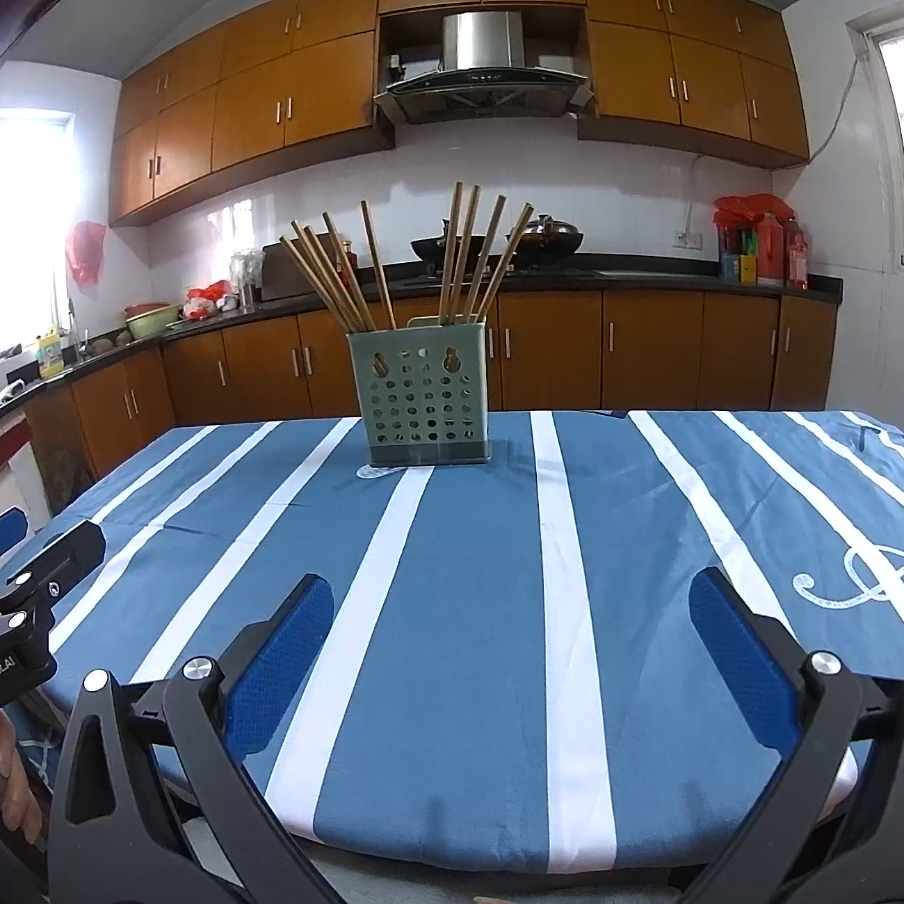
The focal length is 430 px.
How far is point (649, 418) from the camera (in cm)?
54.3
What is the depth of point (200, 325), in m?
1.404
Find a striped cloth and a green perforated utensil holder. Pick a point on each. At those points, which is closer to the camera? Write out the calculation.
Striped cloth: at (514, 695), depth ≈ 19.6 cm
Green perforated utensil holder: at (418, 377), depth ≈ 39.8 cm
Depths: 19.6 < 39.8
Answer: striped cloth
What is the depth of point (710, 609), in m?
0.097
